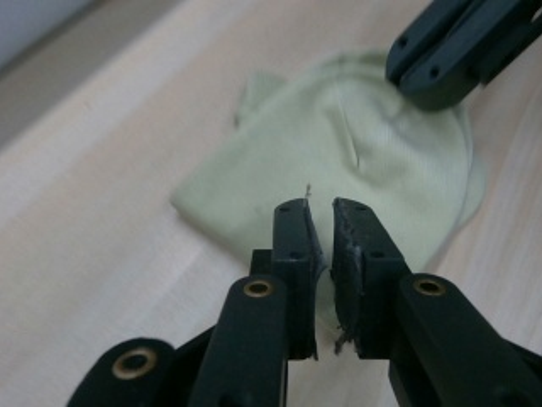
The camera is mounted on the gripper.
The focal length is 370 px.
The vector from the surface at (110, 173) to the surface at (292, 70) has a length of 91 millimeters.
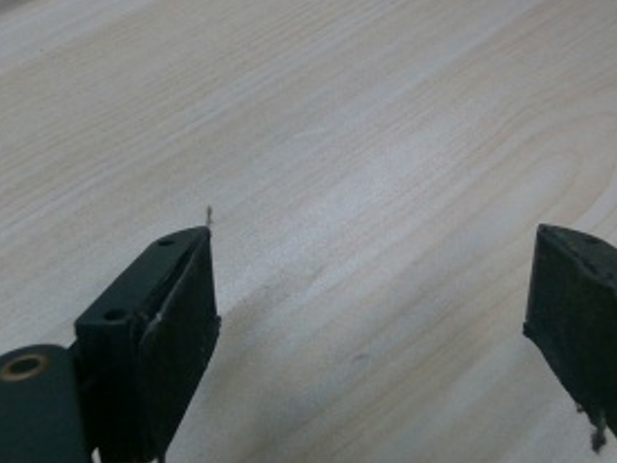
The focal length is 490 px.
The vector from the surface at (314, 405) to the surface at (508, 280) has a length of 58 millimeters.
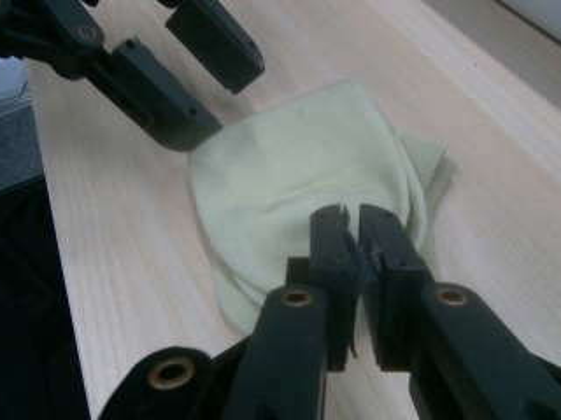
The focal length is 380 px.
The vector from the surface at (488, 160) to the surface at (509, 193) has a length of 17 millimeters.
